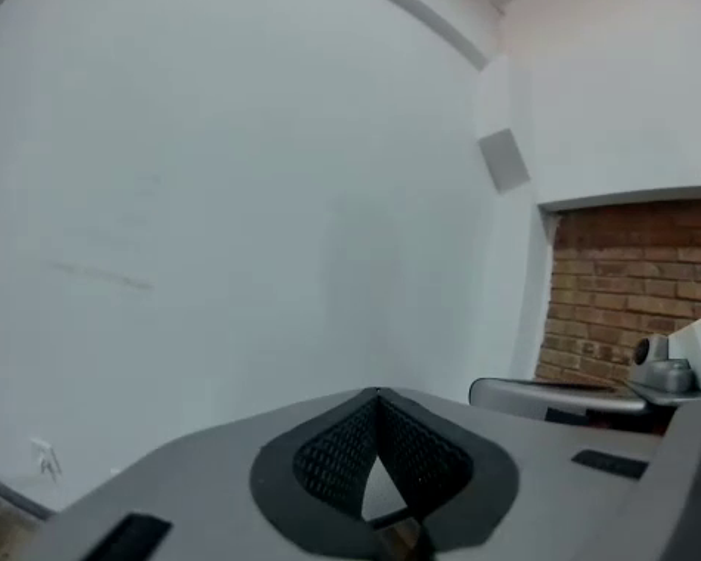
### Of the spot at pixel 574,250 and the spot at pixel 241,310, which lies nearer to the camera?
The spot at pixel 241,310

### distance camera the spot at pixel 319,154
47.5 centimeters

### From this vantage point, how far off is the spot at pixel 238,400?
43.7 centimeters

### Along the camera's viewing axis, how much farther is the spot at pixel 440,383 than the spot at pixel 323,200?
18.9 centimeters

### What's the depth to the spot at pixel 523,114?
60.0 centimeters

